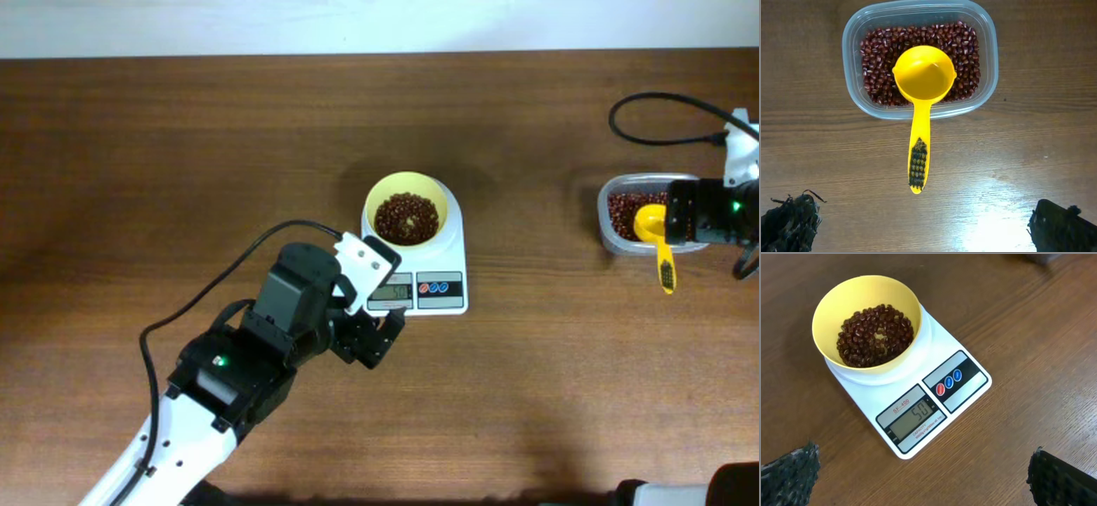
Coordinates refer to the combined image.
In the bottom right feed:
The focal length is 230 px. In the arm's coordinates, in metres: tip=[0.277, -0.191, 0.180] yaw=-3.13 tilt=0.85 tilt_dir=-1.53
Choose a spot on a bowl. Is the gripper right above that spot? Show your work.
Bowl: at (871, 370)
Spot straight below the gripper: (931, 469)
Gap right in the picture ~ -0.061 m
Gap up in the picture ~ 0.094 m
Picture right, in the arm's axes = (cos(yaw), sin(yaw)) = (cos(-3.13), sin(-3.13)) = (-1.000, -0.012)
Picture up, in the arm's axes = (-sin(yaw), cos(yaw)) = (0.012, -1.000)
Move = gap right * picture right + gap up * picture up = -0.061 * (-1.000, -0.012) + 0.094 * (0.012, -1.000) = (0.062, -0.093) m
Goal = tip + move = (0.277, -0.191) + (0.062, -0.093) = (0.339, -0.284) m
Distance to move = sqrt(0.062**2 + (-0.093)**2) = 0.112 m
Lined up (within 0.02 m)? 0.112 >= 0.02, so no
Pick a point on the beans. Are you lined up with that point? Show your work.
Beans: at (874, 332)
Spot straight below the gripper: (931, 469)
Gap right in the picture ~ -0.071 m
Gap up in the picture ~ 0.157 m
Picture right, in the arm's axes = (cos(yaw), sin(yaw)) = (cos(-3.13), sin(-3.13)) = (-1.000, -0.012)
Picture up, in the arm's axes = (-sin(yaw), cos(yaw)) = (0.012, -1.000)
Move = gap right * picture right + gap up * picture up = -0.071 * (-1.000, -0.012) + 0.157 * (0.012, -1.000) = (0.073, -0.156) m
Goal = tip + move = (0.277, -0.191) + (0.073, -0.156) = (0.350, -0.347) m
Distance to move = sqrt(0.073**2 + (-0.156)**2) = 0.172 m
Lined up (within 0.02 m)? 0.172 >= 0.02, so no
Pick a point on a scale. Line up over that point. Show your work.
Scale: at (944, 383)
Spot straight below the gripper: (931, 469)
Gap right in the picture ~ 0.016 m
Gap up in the picture ~ 0.101 m
Picture right, in the arm's axes = (cos(yaw), sin(yaw)) = (cos(-3.13), sin(-3.13)) = (-1.000, -0.012)
Picture up, in the arm's axes = (-sin(yaw), cos(yaw)) = (0.012, -1.000)
Move = gap right * picture right + gap up * picture up = 0.016 * (-1.000, -0.012) + 0.101 * (0.012, -1.000) = (-0.015, -0.101) m
Goal = tip + move = (0.277, -0.191) + (-0.015, -0.101) = (0.262, -0.292) m
Distance to move = sqrt((-0.015)**2 + (-0.101)**2) = 0.102 m
Lined up before moving (within 0.02 m)? 0.102 >= 0.02, so no
